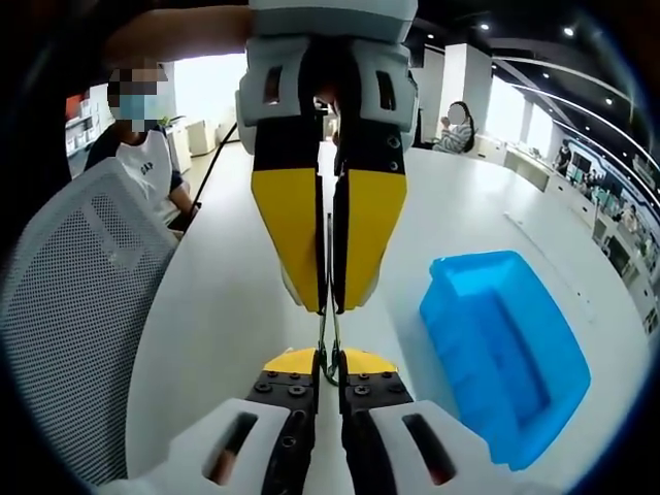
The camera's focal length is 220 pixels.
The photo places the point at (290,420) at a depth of 5.0 cm.
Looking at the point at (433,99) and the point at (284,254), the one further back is the point at (433,99).
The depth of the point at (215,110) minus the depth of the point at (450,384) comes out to 302.3 cm.
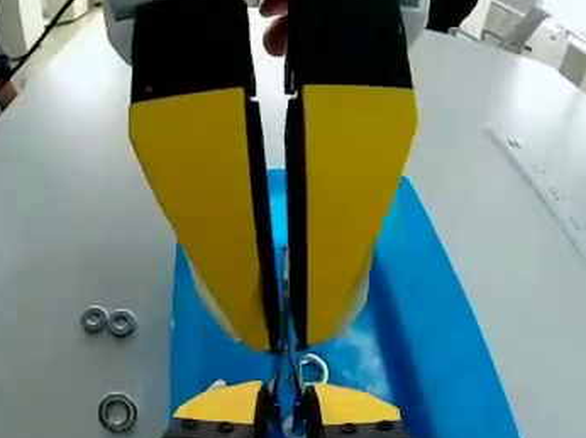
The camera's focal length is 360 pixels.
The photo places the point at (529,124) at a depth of 41.4 cm.
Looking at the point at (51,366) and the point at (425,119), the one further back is the point at (425,119).
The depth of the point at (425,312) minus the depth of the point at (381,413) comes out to 7.8 cm.
